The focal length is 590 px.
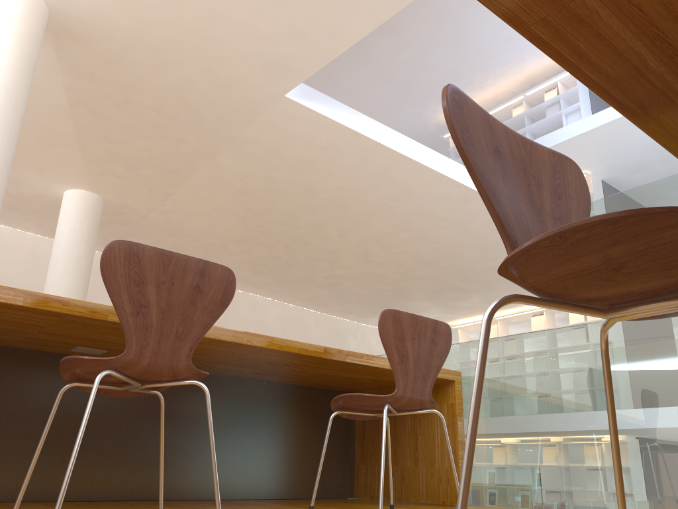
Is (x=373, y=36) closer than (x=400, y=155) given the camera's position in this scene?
No

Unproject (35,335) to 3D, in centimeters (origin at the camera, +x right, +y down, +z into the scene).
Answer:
(-106, 28, 206)

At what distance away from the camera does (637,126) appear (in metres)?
0.74

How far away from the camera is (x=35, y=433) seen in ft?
7.43

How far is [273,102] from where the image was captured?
512 cm

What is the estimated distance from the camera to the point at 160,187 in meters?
6.51

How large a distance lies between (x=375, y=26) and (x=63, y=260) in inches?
162

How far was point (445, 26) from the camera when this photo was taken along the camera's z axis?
953cm

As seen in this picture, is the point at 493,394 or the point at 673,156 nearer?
the point at 493,394

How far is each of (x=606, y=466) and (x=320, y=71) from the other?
30.6 ft

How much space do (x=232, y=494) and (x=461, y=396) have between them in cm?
117

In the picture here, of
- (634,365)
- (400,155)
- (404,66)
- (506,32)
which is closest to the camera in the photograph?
(634,365)

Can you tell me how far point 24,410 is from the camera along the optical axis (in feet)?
7.42

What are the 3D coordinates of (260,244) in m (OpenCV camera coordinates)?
(-1.05, -0.13, 7.89)

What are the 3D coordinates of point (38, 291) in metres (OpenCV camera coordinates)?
(-3.89, 0.48, 7.59)

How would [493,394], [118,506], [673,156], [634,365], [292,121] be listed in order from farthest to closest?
[673,156]
[292,121]
[493,394]
[634,365]
[118,506]

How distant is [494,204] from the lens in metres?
0.82

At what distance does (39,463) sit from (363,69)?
9.44 metres

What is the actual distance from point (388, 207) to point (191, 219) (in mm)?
2438

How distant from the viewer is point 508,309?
9.90 m

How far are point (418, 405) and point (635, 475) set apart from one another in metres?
0.91

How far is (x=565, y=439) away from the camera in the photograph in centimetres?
249

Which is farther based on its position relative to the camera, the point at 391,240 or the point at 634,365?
the point at 391,240
